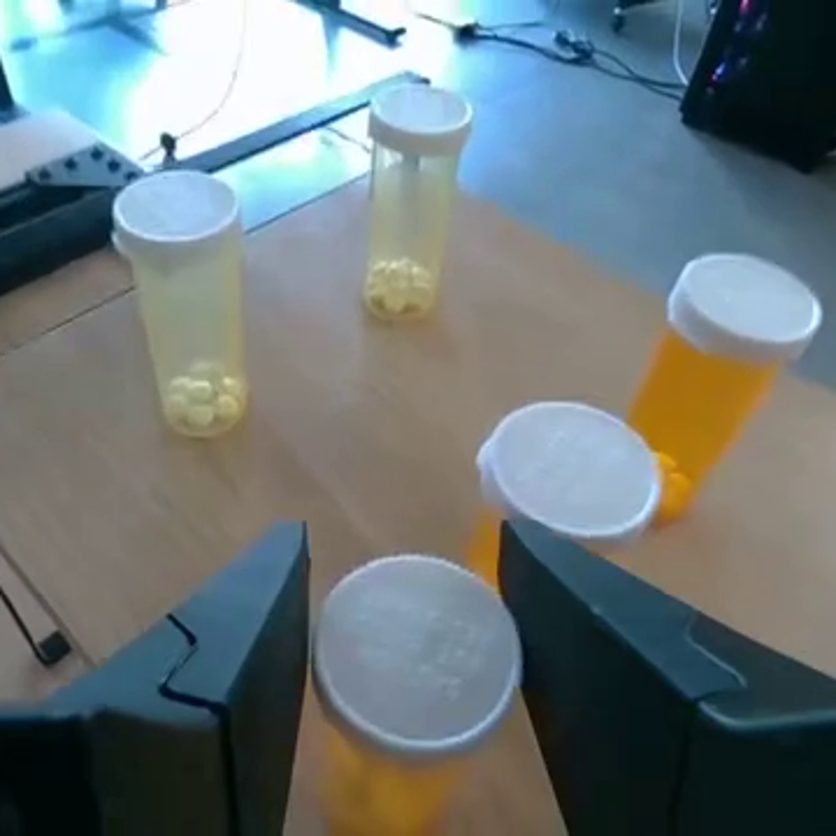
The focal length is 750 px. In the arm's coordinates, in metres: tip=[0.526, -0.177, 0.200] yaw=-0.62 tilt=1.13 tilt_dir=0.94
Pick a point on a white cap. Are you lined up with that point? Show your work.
White cap: pixel (416, 656)
Where the gripper would land, going straight down: (393, 706)
Gap right in the image ≈ -0.003 m
Gap up in the image ≈ -0.020 m (measured parallel to the ground, though from here the point appears above the landing spot)
Image right, in the arm's axes = (cos(yaw), sin(yaw)) = (cos(-0.62), sin(-0.62)) = (0.814, -0.581)
Image up, in the arm's axes = (-sin(yaw), cos(yaw)) = (0.581, 0.814)
Move = gap right · image right + gap up · image up = -0.003 · (0.814, -0.581) + (-0.020) · (0.581, 0.814) = (-0.014, -0.015) m
New position = tip + move = (0.526, -0.177) + (-0.014, -0.015) = (0.512, -0.192) m
Distance to move = √((-0.014)² + (-0.015)²) = 0.021 m
Lined up (within 0.02 m)? 0.021 ≥ 0.02, so no
